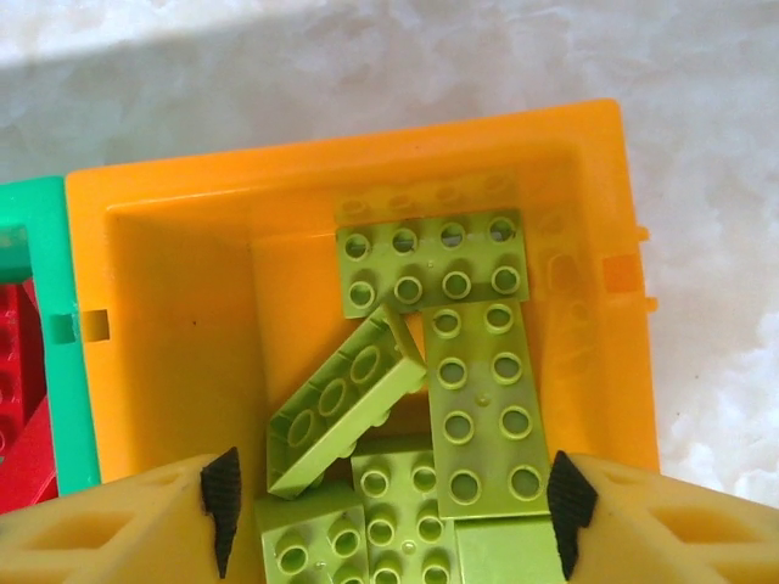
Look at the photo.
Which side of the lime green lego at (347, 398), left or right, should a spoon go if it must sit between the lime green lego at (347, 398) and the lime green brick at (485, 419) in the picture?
Right
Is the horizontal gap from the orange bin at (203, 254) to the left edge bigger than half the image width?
No
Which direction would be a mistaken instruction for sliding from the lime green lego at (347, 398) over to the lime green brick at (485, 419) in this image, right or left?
Left
